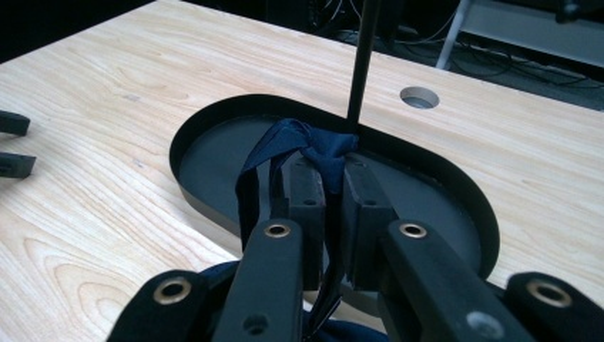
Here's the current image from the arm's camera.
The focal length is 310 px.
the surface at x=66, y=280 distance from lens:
23.4 centimeters
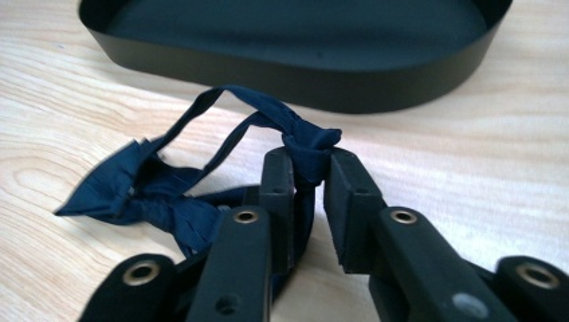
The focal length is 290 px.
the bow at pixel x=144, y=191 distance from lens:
12.7 centimeters
